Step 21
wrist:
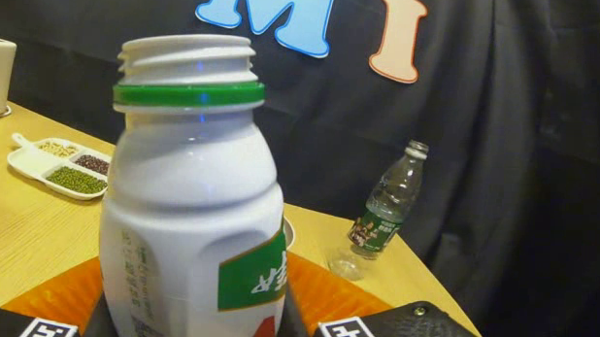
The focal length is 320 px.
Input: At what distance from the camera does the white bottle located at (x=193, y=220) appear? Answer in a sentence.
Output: It's roughly 0.070 m from the lens.
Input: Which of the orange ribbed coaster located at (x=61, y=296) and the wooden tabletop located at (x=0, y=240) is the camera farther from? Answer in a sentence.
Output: The wooden tabletop is further away.
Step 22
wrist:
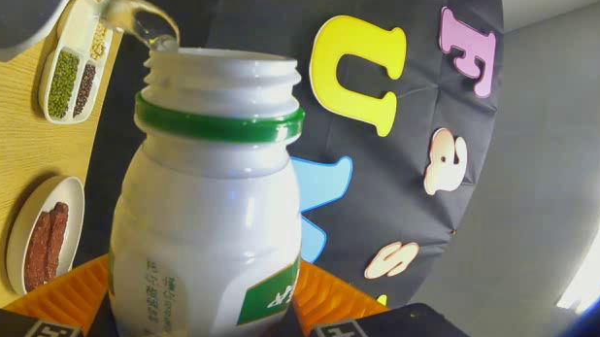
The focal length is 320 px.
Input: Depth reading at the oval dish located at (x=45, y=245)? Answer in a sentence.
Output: Its depth is about 0.262 m.
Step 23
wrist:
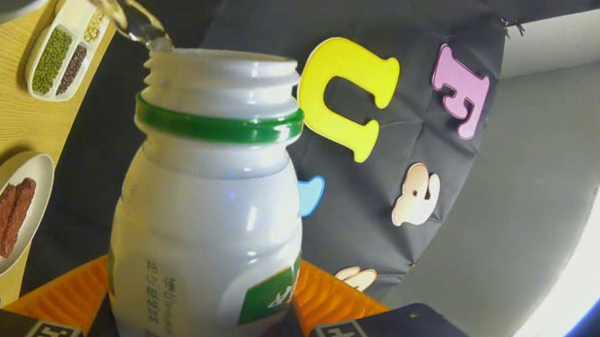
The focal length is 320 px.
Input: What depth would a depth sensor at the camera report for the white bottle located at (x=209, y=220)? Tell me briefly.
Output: 0.071 m or so.
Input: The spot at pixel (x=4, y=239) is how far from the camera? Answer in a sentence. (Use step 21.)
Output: The depth is 0.187 m.
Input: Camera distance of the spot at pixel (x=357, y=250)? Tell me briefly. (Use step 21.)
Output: 0.412 m.
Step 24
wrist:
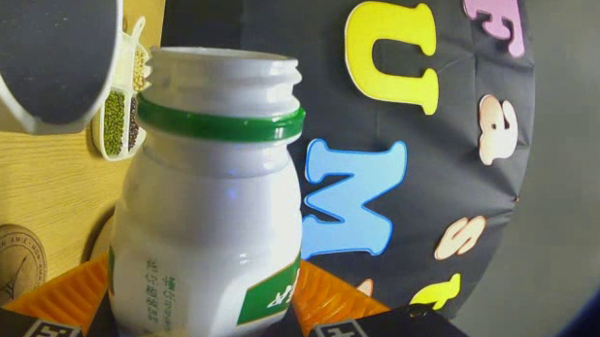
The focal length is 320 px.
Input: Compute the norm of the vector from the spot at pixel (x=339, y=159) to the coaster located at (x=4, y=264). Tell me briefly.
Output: Somewhere around 0.671 m.
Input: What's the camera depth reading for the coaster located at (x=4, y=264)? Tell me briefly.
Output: Roughly 0.133 m from the viewpoint.
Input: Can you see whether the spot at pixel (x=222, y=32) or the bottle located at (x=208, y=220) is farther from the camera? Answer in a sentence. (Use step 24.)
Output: It's the spot at pixel (x=222, y=32).
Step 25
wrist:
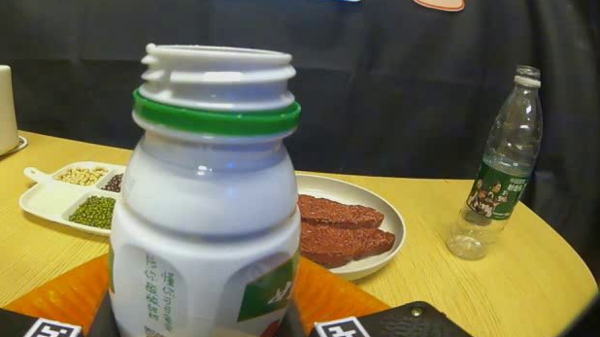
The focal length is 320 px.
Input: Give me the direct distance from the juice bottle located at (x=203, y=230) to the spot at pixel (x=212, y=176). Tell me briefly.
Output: Roughly 0.015 m.
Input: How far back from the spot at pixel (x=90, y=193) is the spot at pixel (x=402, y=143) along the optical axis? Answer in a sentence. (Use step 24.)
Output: The spot at pixel (x=402, y=143) sits 0.478 m further back.
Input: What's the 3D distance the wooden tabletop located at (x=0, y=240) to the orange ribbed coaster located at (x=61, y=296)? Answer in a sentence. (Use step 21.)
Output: My estimate is 0.206 m.
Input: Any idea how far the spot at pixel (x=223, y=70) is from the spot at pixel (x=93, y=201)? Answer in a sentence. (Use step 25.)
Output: It's about 0.295 m.
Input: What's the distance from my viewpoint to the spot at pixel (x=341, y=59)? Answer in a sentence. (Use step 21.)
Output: It's about 0.733 m away.
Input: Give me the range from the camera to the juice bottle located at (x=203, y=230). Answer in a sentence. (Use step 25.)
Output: It's 0.070 m away.
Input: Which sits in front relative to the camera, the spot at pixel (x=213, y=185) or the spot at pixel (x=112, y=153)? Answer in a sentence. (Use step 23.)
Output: The spot at pixel (x=213, y=185) is nearer.
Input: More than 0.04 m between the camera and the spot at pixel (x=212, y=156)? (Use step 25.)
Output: Yes.
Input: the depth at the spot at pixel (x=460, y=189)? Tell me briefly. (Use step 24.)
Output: 0.863 m from the camera.
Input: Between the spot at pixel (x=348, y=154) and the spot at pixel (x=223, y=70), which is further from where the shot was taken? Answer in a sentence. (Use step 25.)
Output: That would be the spot at pixel (x=348, y=154).
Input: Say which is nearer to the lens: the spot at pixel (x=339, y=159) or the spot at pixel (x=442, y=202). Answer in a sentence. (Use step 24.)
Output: The spot at pixel (x=339, y=159) is nearer.
